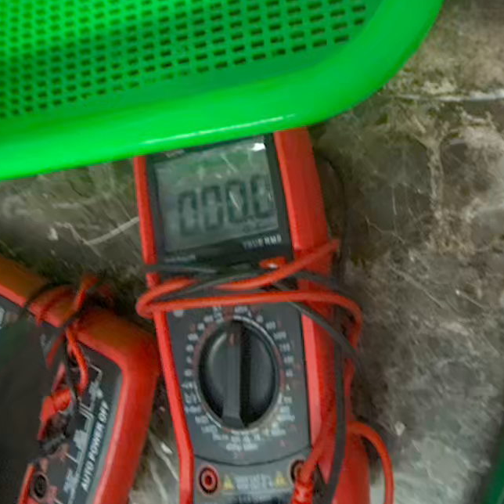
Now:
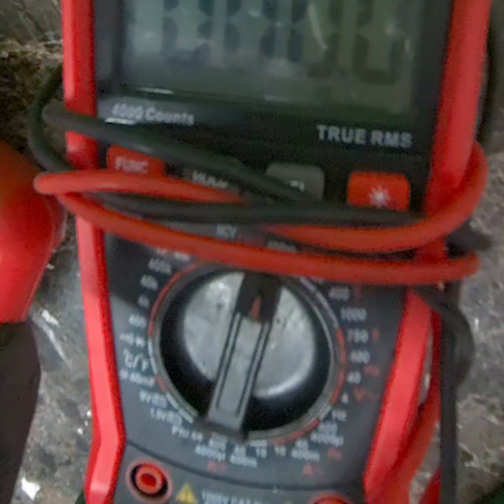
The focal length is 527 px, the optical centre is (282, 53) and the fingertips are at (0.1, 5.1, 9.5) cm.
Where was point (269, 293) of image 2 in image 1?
[237, 330]
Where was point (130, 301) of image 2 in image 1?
[183, 362]
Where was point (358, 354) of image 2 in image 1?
[288, 358]
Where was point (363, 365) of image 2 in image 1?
[291, 364]
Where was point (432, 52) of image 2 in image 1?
[280, 195]
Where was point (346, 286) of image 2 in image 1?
[271, 318]
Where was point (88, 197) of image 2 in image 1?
[155, 299]
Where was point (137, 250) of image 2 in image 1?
[181, 327]
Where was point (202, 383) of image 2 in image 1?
[221, 400]
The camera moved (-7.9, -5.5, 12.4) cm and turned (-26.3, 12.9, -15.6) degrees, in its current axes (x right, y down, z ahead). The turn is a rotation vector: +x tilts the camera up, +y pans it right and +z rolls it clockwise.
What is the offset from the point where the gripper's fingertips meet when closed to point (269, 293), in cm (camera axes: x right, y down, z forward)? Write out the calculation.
In image 1: (237, 330)
Lens distortion: small
With the camera's turn undone = (237, 330) rotated by (26.3, -12.9, 15.6) degrees = (87, 39)
Shift in y = 39 - 293 = -254 px
Pixels from centre = 39 - 53 = -14 px
Depth = (focal length * move down - pixels from centre * move ahead) / shift = (527 * (-5.5) - (-14) * 12.4) / (-254) = (-2898.5 - (-173.6)) / (-254) = -2724.9 / (-254) = 10.7 cm
Right of the camera: about -0.3 cm
Down from the camera: about 4.6 cm
Offset = (right, down, depth) - fingertips = (-0.3, 4.6, 10.7) - (0.1, 5.1, 9.5) = (-0.4, -0.5, 1.2) cm
Between the fingers? maybe
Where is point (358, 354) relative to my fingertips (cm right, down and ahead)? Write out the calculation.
In image 1: (288, 358)
Lens distortion: small
With the camera's turn undone = (288, 358) rotated by (26.3, -12.9, 15.6) degrees = (130, 71)
Shift in y = 71 - 354 = -283 px
Pixels from centre = 71 - 53 = 18 px
Depth = (focal length * move down - pixels from centre * move ahead) / shift = (527 * (-5.5) - 18 * 12.4) / (-283) = (-2898.5 - 223.2) / (-283) = -3121.7 / (-283) = 11.0 cm
Right of the camera: about 1.6 cm
Down from the camera: about 5.9 cm
Offset = (right, down, depth) - fingertips = (1.6, 5.9, 11.0) - (0.1, 5.1, 9.5) = (1.5, 0.8, 1.5) cm
Between the fingers? maybe
